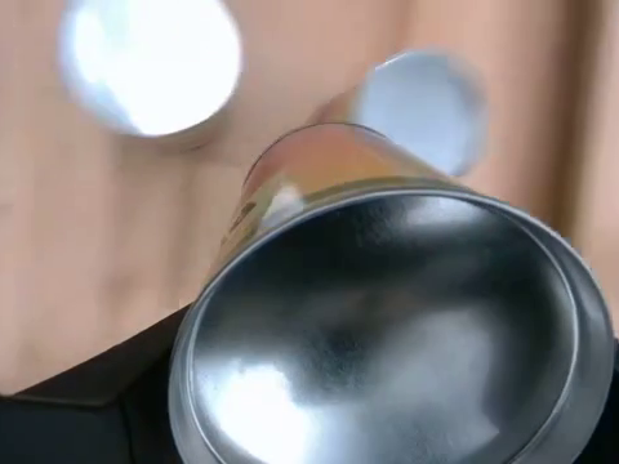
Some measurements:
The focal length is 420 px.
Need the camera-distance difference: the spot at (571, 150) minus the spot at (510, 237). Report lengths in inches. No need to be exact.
9
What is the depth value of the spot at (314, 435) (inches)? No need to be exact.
3
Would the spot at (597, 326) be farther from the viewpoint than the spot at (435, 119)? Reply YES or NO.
NO
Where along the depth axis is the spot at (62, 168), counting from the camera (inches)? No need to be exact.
10
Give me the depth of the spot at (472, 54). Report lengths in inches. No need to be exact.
12
